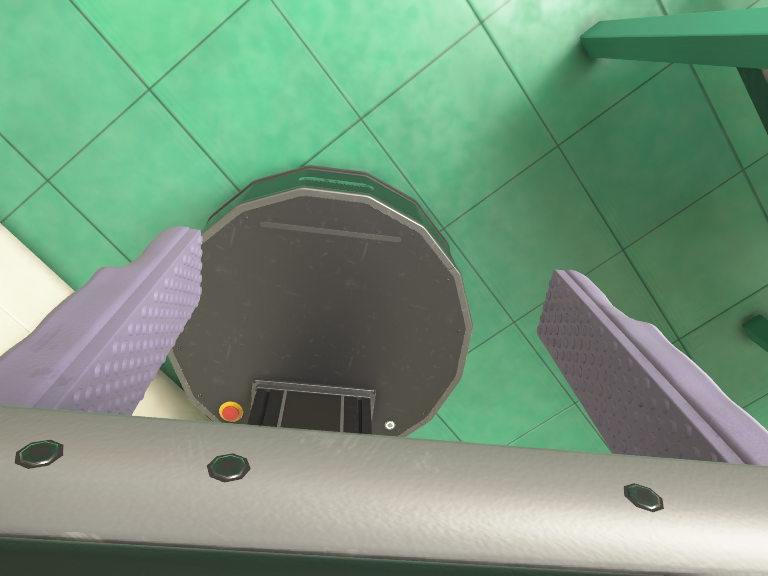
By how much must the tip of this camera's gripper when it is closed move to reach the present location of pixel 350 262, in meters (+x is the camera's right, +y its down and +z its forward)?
(-0.059, -0.045, 0.864)

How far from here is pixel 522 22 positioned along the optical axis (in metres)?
1.14

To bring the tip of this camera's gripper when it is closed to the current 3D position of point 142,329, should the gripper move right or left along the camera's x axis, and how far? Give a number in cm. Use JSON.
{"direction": "left", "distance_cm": 5.1}

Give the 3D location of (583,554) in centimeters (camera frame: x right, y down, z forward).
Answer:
(2.1, 2.8, 6.2)

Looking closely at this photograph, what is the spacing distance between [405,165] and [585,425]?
84.5 centimetres

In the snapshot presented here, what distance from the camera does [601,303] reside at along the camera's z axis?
0.16 m

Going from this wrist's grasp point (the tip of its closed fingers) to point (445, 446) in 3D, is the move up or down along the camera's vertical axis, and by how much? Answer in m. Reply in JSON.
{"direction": "down", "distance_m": 0.022}

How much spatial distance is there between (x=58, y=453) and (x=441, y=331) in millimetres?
1062

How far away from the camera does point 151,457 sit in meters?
0.07

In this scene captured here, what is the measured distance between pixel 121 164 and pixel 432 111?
0.66 meters

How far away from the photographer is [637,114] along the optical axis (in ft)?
3.99

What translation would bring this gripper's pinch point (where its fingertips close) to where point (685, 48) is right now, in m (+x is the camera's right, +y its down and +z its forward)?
(0.421, -0.331, 0.616)

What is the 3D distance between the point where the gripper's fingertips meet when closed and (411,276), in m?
0.88

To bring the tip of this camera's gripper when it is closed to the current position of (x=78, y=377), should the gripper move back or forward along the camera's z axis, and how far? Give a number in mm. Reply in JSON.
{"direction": "back", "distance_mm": 88}

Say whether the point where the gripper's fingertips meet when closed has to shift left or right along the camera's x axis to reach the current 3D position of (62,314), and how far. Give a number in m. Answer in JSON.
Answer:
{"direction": "left", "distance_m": 0.062}

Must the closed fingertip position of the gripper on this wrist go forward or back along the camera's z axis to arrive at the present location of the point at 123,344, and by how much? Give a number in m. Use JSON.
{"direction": "back", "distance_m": 0.070}

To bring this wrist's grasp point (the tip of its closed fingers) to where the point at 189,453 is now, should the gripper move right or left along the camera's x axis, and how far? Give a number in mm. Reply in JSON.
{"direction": "left", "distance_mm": 21}

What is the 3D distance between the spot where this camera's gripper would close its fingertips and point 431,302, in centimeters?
90.8

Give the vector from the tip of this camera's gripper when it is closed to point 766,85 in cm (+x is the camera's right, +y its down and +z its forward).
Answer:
(49.5, -26.0, 55.8)

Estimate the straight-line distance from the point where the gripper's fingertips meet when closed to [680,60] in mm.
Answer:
847
